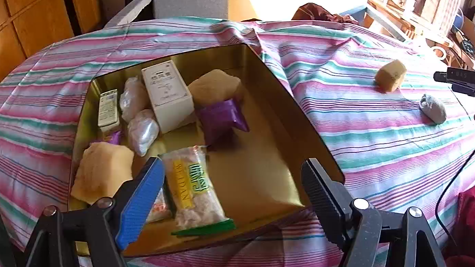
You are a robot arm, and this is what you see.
Q: A person faces the camera. To push the purple packet at (221,118) toward the yellow sponge, which way should they slide it, their right or left?
[a] left [b] right
A: a
Q: Which direction should a lid resting on the yellow sponge be shifted in the image to cover the purple packet at (221,118) instead, left or right?
[a] left [b] right
A: a
